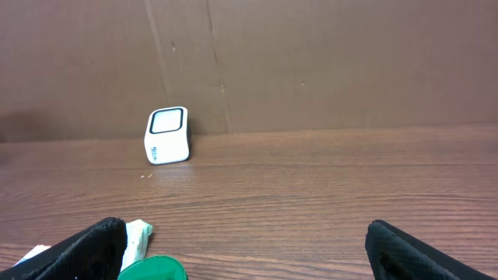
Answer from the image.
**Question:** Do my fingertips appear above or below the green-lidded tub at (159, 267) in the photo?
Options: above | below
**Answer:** above

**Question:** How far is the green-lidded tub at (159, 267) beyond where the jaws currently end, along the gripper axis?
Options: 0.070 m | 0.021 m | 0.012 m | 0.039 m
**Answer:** 0.070 m

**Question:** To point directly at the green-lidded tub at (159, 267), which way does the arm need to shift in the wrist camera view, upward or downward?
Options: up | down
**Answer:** down

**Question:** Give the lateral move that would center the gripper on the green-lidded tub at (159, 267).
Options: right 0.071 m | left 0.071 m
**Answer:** left 0.071 m

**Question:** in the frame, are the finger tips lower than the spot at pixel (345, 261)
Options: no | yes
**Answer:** no

